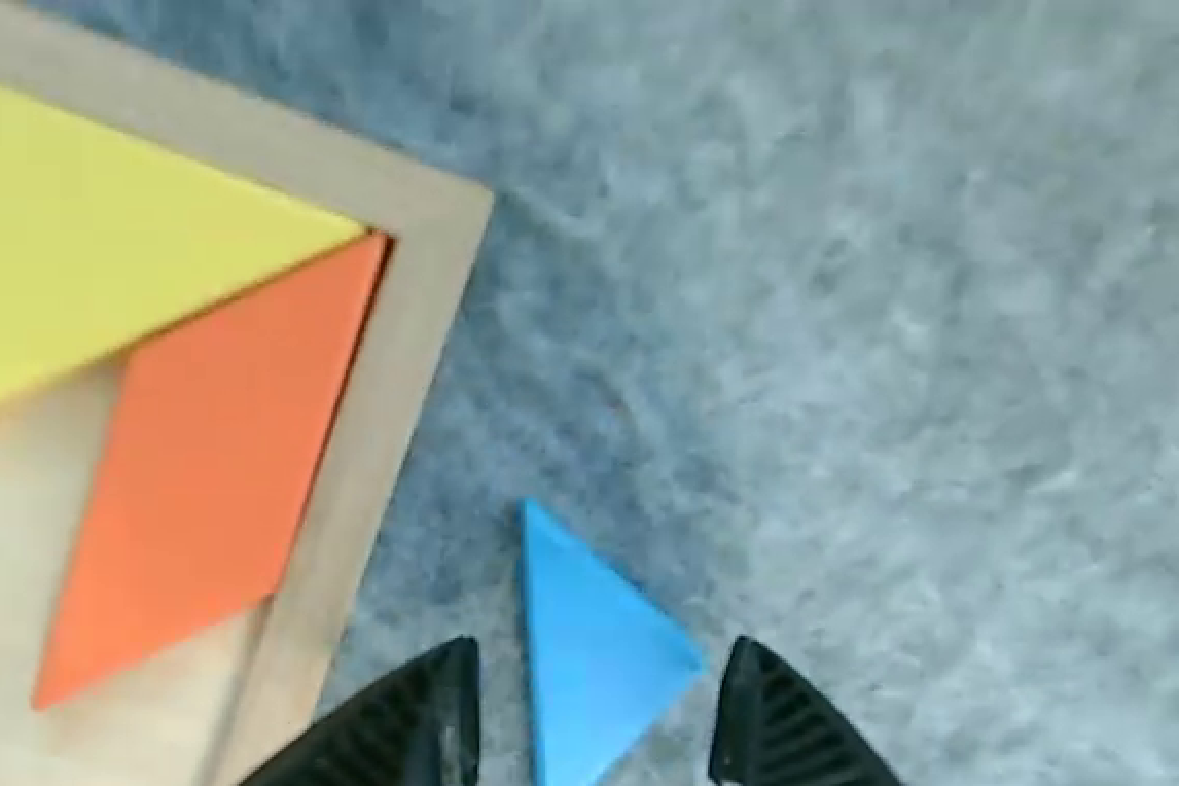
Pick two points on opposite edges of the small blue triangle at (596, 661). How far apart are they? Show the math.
Actual size ≈ 2.5 cm
Edges: (528, 667), (700, 654)
Size in pixels = √((700 − 528)² + (667 − 654)²) = 172 px
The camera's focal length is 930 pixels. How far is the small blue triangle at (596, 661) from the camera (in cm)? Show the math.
Distance from the camera = focal length × actual size / size in pixels = 930 × 2.5 / 172 = 13.5 cm
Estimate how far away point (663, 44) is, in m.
0.13
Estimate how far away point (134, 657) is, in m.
0.12
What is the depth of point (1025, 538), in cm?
14.1
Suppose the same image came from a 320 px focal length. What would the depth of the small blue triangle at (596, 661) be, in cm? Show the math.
Distance from the camera = focal length × actual size / size in pixels = 320 × 2.5 / 172 = 4.7 cm
